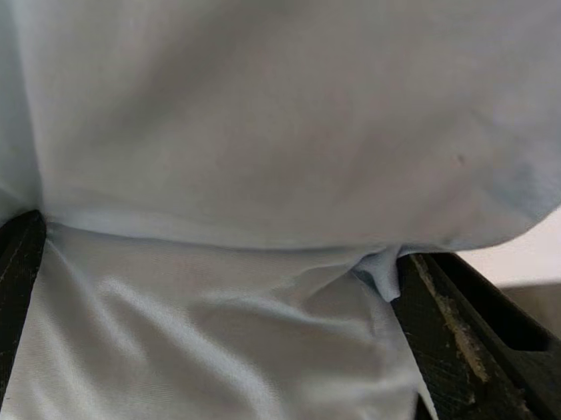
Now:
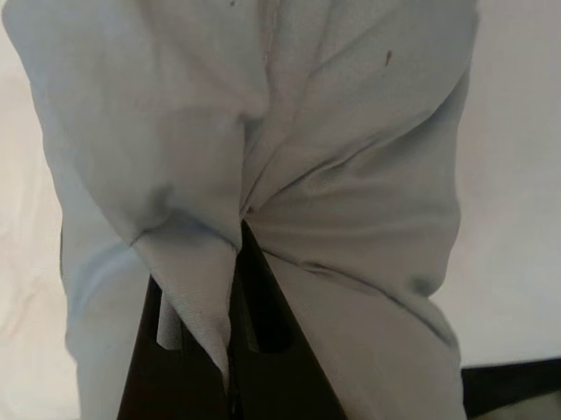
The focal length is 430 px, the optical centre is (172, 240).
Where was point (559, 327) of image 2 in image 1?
out of view
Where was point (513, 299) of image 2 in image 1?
out of view
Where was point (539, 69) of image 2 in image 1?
out of view
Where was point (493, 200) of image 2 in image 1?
out of view
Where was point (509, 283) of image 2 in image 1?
out of view
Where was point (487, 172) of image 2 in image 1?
out of view
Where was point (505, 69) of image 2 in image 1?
out of view
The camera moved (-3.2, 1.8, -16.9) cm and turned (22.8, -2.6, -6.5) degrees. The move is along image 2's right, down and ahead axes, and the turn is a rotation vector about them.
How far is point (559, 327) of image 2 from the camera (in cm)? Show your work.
Same point in image 1: out of view, so can't triangulate
Estimated depth ≈ 30.0 cm
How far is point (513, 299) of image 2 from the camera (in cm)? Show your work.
Same point in image 1: out of view, so can't triangulate
Estimated depth ≈ 30.9 cm
